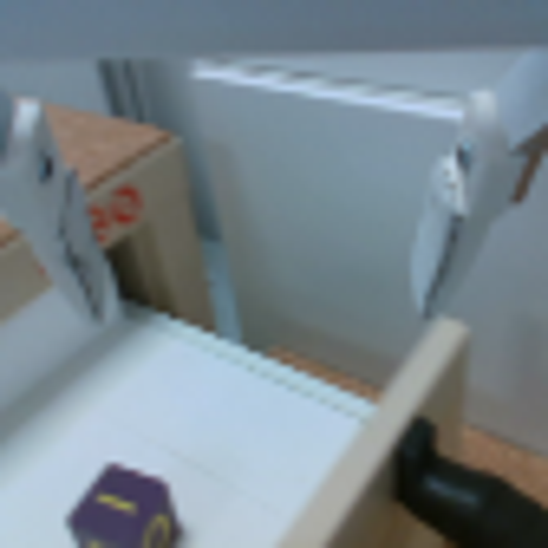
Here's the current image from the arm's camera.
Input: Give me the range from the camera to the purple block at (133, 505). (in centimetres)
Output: 30.7 centimetres
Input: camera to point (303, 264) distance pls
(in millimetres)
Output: 500 millimetres
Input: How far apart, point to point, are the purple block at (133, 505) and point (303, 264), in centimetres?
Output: 23.7 centimetres
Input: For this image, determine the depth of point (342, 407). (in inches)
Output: 15.1 inches
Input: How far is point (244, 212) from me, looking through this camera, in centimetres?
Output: 50.6 centimetres
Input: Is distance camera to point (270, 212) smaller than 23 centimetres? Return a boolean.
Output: False
